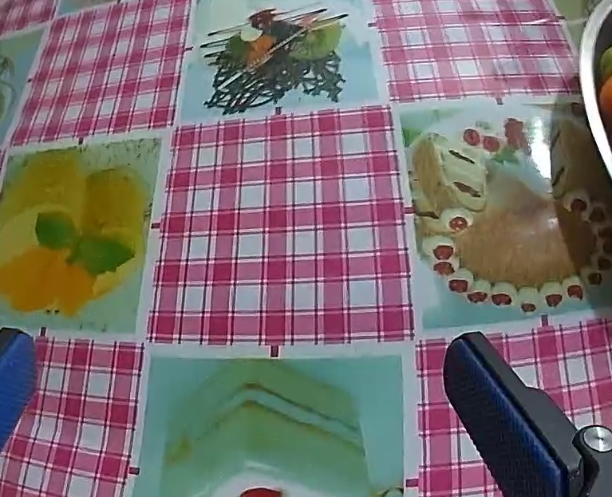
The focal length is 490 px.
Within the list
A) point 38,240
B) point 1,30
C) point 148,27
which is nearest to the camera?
point 38,240

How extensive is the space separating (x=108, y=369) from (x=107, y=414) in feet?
0.07

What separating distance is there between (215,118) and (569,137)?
20.0 centimetres

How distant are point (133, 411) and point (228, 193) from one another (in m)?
0.12

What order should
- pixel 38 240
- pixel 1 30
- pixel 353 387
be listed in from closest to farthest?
1. pixel 353 387
2. pixel 38 240
3. pixel 1 30

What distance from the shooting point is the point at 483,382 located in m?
0.10

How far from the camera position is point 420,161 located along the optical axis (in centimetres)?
24.2

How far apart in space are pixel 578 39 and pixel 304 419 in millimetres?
271

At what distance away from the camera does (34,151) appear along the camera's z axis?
0.28m

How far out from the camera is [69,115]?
284 mm

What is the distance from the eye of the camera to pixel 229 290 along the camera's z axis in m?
0.23

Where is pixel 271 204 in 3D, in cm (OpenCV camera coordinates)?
(-1.7, -2.2, 24.4)

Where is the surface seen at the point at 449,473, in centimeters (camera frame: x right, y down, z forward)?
(6.1, 9.4, 18.3)

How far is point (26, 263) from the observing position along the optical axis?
248 millimetres

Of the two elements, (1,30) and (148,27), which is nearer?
(148,27)

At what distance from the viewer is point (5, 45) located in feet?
1.06

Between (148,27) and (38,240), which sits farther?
(148,27)

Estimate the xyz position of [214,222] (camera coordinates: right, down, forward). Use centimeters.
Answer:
(-4.6, -1.3, 24.4)

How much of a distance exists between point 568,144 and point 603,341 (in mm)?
105

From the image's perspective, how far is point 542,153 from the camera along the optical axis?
0.23 m

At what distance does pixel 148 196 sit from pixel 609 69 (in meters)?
0.26

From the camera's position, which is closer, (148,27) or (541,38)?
(541,38)

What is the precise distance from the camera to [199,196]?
0.822ft
